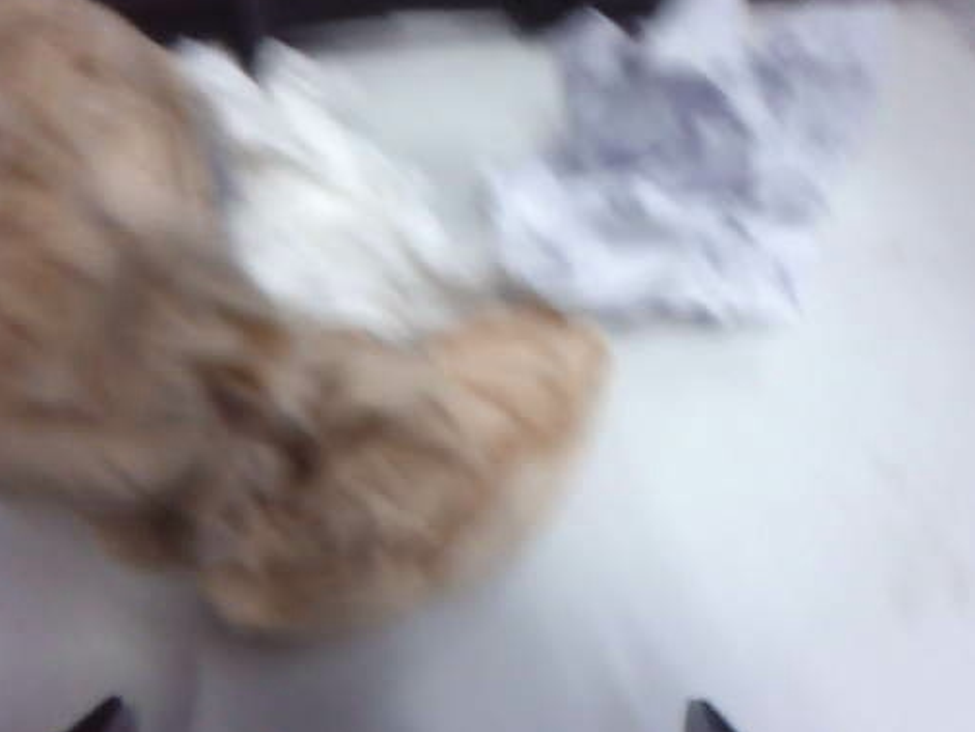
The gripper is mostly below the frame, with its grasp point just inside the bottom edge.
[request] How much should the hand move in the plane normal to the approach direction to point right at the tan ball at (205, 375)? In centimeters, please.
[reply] Move 2.4 centimeters to the left and 2.9 centimeters up.
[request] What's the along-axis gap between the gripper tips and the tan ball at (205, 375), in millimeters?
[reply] Roughly 22 millimeters ahead of the tips.
